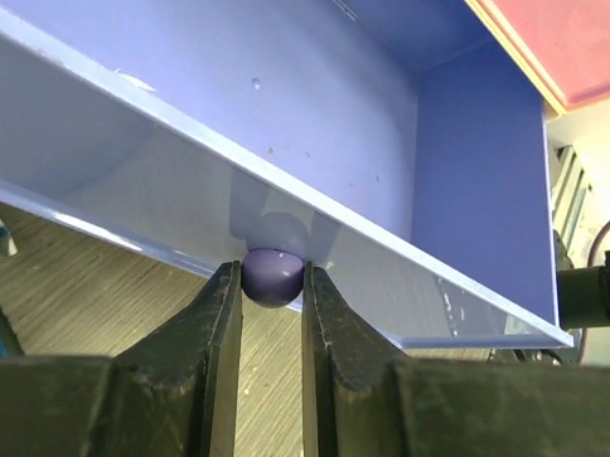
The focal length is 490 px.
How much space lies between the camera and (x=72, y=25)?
0.156 meters

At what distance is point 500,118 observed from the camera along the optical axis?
0.239 m

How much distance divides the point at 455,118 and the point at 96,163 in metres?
0.209

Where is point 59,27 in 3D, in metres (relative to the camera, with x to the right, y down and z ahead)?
(-0.079, -0.065, 0.153)

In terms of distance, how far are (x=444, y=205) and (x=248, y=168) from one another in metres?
0.170

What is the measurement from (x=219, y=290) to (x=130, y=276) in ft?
0.443

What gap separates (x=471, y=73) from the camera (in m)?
0.266

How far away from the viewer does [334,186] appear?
224mm

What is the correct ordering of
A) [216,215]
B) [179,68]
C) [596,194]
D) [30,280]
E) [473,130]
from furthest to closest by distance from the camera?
[596,194], [473,130], [30,280], [179,68], [216,215]

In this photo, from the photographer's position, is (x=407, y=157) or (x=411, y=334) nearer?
(x=411, y=334)

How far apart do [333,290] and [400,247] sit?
0.063 feet

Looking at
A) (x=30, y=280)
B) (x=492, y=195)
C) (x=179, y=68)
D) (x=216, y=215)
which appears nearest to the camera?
(x=216, y=215)

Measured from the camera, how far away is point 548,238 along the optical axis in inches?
7.85

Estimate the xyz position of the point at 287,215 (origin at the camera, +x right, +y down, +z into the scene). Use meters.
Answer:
(-0.004, -0.003, 0.112)

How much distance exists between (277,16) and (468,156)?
113 mm

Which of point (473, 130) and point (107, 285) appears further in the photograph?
point (473, 130)

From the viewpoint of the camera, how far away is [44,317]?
20.6 cm

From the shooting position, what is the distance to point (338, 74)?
0.245 metres

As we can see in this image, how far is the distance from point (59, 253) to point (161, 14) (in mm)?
114

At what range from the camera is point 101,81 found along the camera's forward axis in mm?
77

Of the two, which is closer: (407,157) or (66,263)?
(66,263)

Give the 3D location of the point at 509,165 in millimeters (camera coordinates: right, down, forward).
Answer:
(91, -28, 225)

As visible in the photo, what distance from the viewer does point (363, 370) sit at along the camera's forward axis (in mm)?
75
